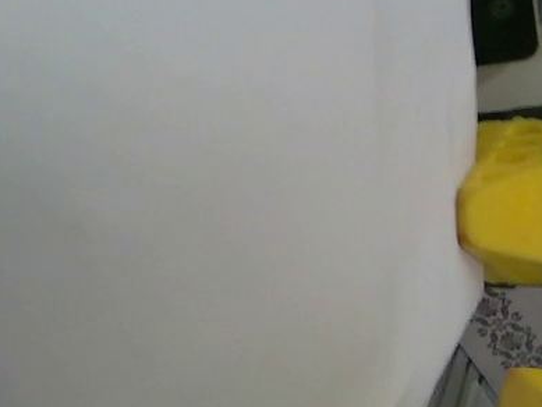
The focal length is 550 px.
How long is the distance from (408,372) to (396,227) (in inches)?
1.26

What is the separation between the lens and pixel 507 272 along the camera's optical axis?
0.167m

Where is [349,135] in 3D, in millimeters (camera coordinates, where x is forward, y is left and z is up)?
(87, -13, 11)

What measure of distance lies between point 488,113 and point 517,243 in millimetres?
79

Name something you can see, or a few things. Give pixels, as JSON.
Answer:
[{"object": "white sheet", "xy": [144, 190]}]

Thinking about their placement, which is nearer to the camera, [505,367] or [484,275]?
[484,275]

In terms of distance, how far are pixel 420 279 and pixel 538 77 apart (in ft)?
0.431

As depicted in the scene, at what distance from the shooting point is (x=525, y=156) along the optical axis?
15.7 cm

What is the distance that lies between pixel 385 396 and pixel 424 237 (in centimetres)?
3.6

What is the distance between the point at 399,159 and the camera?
0.107 metres

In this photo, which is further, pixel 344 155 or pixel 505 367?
pixel 505 367

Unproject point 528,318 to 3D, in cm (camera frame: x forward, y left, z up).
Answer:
(75.0, -36.1, -16.1)

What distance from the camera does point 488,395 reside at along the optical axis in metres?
0.791

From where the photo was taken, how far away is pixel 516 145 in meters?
0.165

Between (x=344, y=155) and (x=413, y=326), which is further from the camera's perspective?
(x=413, y=326)

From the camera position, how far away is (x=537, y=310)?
740 mm

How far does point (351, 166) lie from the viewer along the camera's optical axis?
3.50 inches

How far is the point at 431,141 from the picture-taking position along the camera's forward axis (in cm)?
12.3
